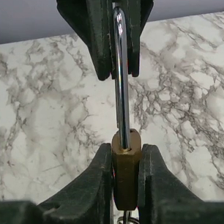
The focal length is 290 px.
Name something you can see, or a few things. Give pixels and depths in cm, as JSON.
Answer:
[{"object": "brass padlock", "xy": [126, 148], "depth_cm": 11.5}]

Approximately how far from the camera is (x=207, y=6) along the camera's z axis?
2.623ft

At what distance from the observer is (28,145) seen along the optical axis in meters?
0.48

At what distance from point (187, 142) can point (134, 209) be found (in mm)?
360

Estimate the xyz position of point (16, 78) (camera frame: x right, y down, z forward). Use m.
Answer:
(-0.193, -0.068, 0.611)

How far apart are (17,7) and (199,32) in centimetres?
44.5

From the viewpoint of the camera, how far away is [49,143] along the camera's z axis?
0.48 meters

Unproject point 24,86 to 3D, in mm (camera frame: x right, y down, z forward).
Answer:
(-172, -52, 594)

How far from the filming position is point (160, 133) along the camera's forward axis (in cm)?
48.1

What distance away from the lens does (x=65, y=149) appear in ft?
1.54

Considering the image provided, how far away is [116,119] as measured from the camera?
0.51 metres

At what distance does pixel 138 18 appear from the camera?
11.7 cm

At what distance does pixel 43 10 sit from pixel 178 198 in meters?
0.72

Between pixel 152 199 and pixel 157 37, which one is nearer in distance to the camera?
pixel 152 199

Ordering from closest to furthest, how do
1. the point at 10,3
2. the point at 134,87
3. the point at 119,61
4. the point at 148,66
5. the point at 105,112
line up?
the point at 119,61 → the point at 105,112 → the point at 134,87 → the point at 148,66 → the point at 10,3

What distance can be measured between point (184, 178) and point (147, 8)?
12.05 inches

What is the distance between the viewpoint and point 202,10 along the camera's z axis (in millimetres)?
805

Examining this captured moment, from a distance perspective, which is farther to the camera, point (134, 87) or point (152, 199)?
point (134, 87)
